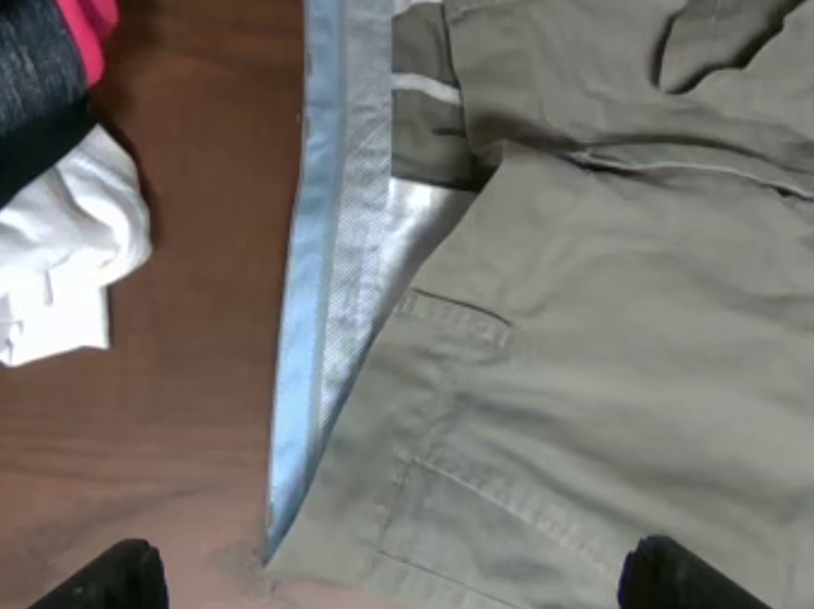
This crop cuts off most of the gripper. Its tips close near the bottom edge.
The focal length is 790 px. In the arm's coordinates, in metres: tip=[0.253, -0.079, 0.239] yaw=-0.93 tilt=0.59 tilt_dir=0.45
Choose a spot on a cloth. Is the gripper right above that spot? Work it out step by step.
Cloth: pixel (769, 339)
Spot straight below the gripper: (321, 450)
Gap right in the picture ≈ 0.212 m
Gap up in the picture ≈ 0.053 m
Picture right, in the arm's axes = (cos(yaw), sin(yaw)) = (cos(-0.93), sin(-0.93)) = (0.598, -0.802)
Picture up, in the arm's axes = (-sin(yaw), cos(yaw)) = (0.802, 0.598)
Move = gap right · picture right + gap up · picture up = 0.212 · (0.598, -0.802) + 0.053 · (0.802, 0.598) = (0.169, -0.138) m
Target = tip + move = (0.253, -0.079) + (0.169, -0.138) = (0.422, -0.217) m
Distance to move = √(0.169² + (-0.138)²) = 0.218 m
Lined up (within 0.02 m)? 0.218 ≥ 0.02, so no
